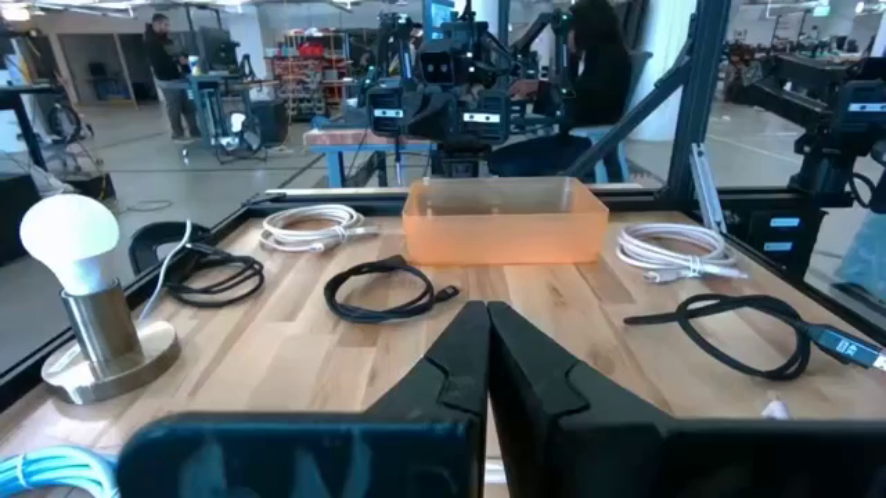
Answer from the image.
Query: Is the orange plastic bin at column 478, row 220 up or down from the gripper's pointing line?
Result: down
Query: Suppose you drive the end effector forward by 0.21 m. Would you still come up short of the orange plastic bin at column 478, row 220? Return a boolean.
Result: true
